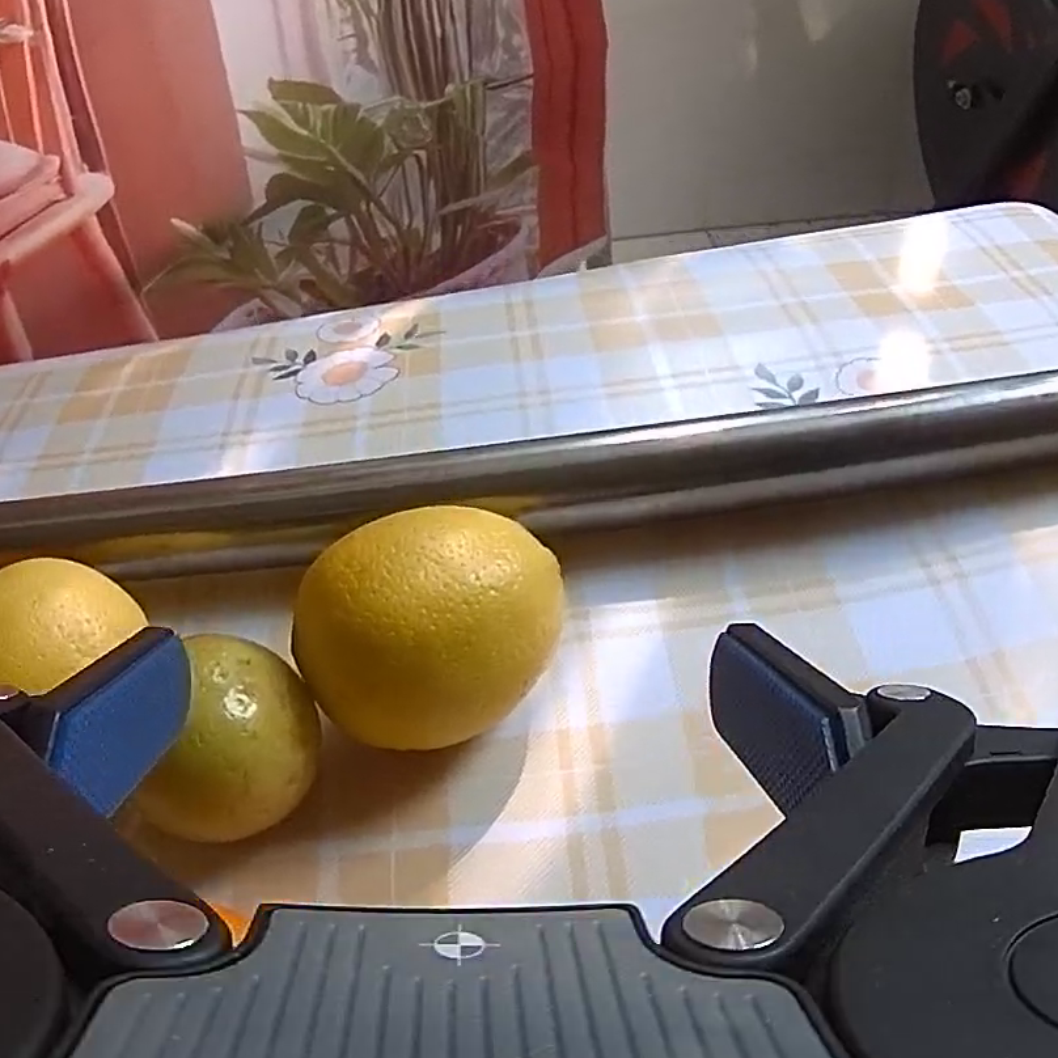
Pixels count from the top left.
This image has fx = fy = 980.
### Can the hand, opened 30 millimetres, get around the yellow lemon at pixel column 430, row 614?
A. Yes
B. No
B

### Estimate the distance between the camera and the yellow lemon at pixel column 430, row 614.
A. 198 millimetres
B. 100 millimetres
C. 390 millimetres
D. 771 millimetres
A

